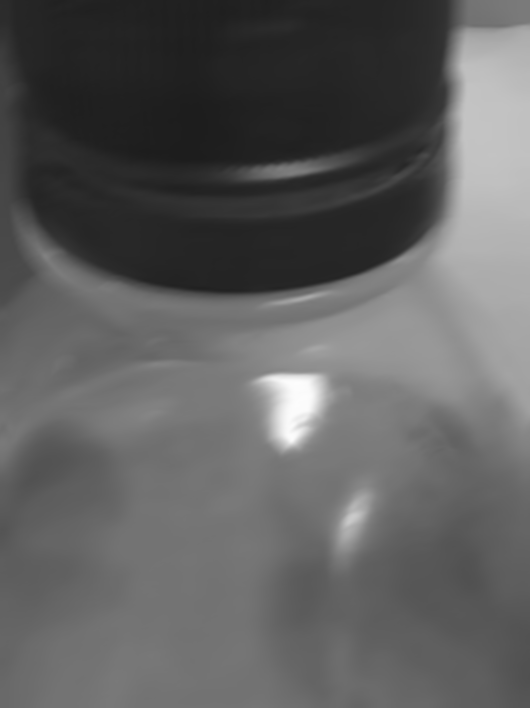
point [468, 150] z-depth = 17.8 inches
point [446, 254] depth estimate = 16.5 inches
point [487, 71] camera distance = 19.0 inches
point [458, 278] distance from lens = 16.2 inches
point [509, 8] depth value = 19.2 inches
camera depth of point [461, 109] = 18.4 inches
